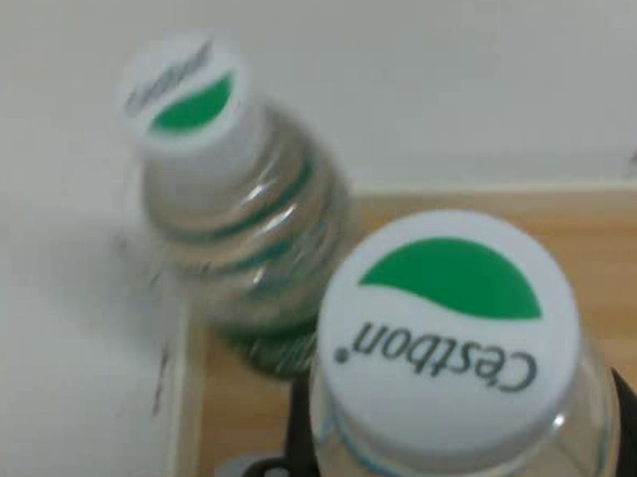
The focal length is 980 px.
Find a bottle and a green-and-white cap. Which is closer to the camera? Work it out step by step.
Bottle: pixel (244, 198), depth ≈ 23.3 cm
Green-and-white cap: pixel (192, 111), depth ≈ 20.4 cm
Depths: 20.4 < 23.3
Answer: green-and-white cap
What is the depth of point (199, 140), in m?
0.204
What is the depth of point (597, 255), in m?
0.369
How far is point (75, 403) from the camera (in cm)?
40.0
